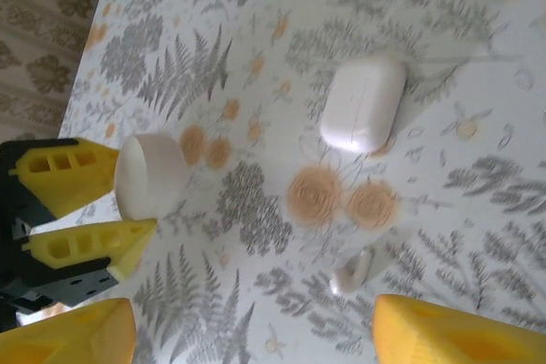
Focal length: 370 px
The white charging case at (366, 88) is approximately 4cm in width.
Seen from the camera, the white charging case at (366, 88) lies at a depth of 21cm.
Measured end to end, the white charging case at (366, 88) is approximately 6cm.
